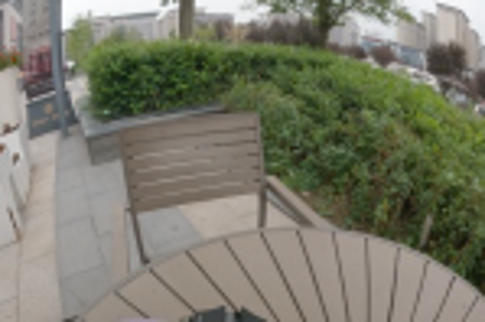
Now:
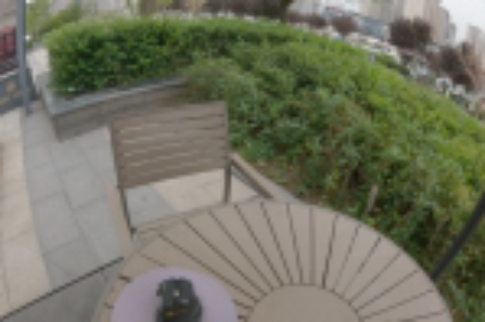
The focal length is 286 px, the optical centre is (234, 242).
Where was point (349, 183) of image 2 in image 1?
[401, 215]
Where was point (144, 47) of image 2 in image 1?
[182, 70]
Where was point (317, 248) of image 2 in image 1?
[374, 295]
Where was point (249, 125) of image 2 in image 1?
[291, 152]
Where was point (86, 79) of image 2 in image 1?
[122, 102]
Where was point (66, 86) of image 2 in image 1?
[102, 108]
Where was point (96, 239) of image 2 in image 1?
[117, 268]
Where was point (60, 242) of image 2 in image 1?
[79, 268]
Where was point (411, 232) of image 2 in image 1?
[468, 268]
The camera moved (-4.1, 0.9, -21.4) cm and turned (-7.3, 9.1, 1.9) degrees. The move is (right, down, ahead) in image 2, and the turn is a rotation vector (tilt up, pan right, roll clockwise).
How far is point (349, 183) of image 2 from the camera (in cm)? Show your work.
Same point in image 1: (401, 215)
Lens distortion: too large to triangulate
Estimated depth ≈ 195.4 cm
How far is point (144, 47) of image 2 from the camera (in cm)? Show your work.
Same point in image 1: (182, 70)
Lens distortion: too large to triangulate
Estimated depth ≈ 261.8 cm
